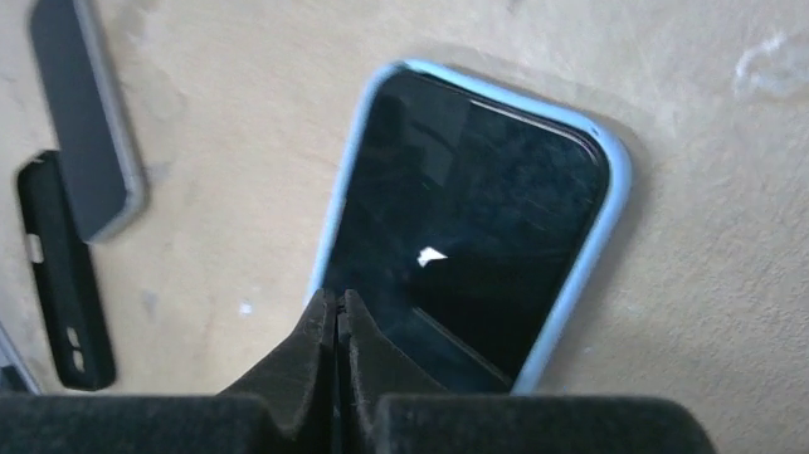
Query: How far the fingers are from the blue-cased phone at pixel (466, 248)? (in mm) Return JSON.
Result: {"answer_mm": 37}
